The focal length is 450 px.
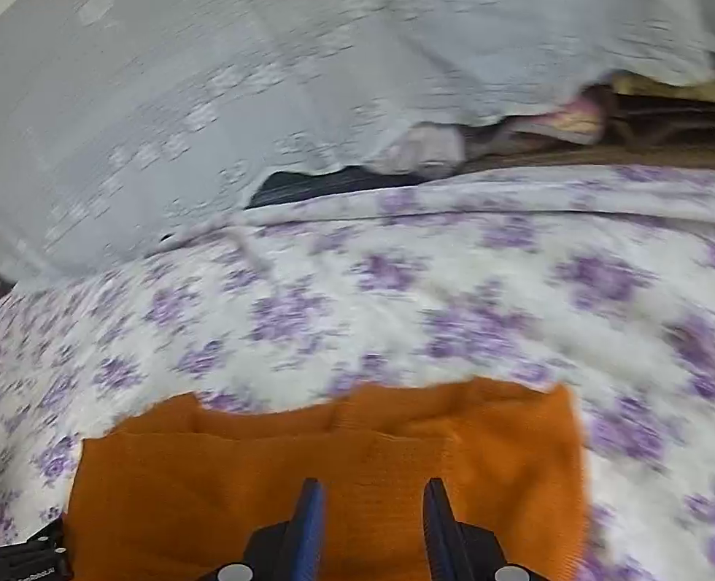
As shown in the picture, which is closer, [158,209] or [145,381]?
[145,381]

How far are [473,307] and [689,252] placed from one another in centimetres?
14.8

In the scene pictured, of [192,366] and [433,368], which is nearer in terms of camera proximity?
[433,368]

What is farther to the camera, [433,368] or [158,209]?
[158,209]

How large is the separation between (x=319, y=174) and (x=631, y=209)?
402 millimetres

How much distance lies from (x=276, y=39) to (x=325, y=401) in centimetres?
45.0

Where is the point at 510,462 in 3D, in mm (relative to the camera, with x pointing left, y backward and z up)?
(-61, -162, -67)

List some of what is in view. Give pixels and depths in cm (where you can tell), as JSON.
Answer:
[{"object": "purple-flowered sheet", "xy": [700, 334], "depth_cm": 18.5}, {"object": "white lace cover", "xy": [298, 63]}, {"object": "orange knit garment", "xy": [371, 465], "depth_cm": 18.8}]

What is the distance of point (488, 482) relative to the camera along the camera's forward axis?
0.525 feet

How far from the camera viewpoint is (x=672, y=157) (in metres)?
0.362

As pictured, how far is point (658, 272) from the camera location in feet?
0.731

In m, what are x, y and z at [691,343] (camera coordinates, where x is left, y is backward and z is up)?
(-0.173, -0.187, -0.019)

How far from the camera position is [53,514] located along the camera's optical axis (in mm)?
254

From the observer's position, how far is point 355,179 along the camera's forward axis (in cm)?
54.9

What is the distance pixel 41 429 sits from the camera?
0.333m

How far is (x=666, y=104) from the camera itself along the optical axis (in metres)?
0.357

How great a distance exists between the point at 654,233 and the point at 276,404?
27.0 cm

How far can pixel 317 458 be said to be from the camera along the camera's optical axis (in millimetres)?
204
